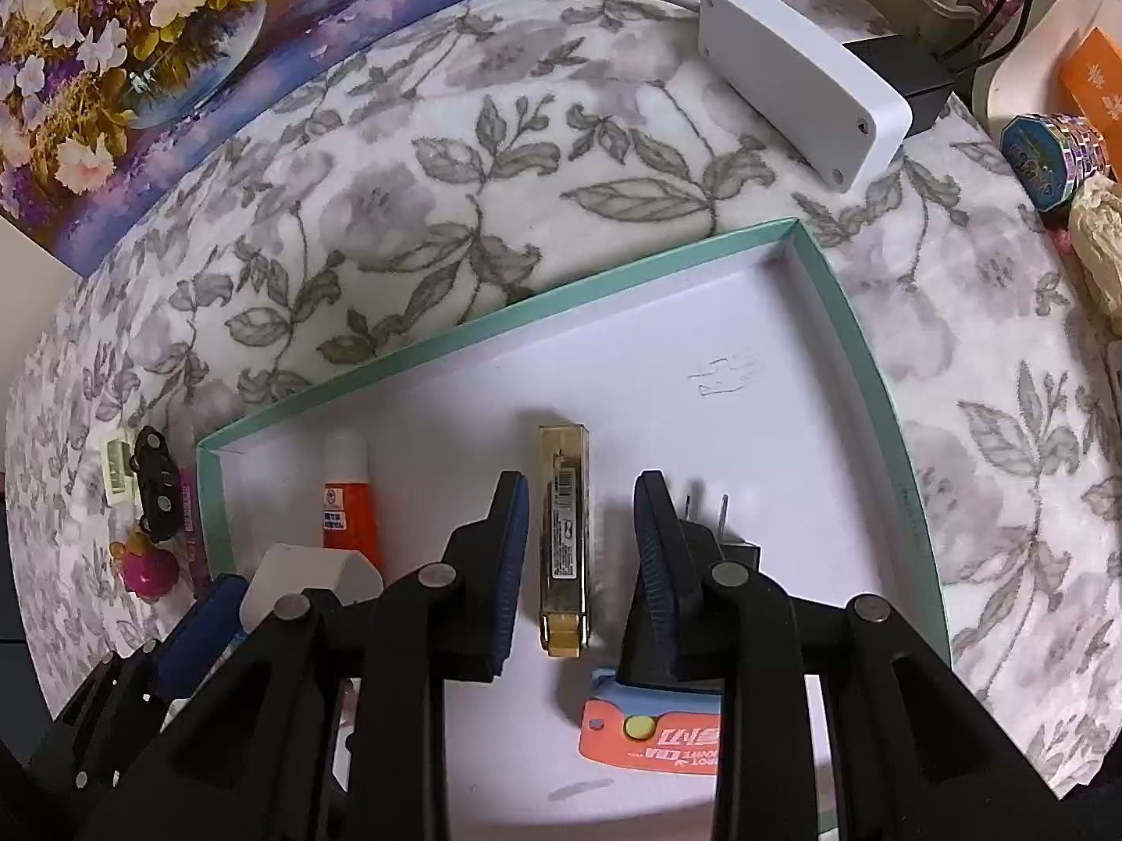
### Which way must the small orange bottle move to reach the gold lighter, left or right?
right

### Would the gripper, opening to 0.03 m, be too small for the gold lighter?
no

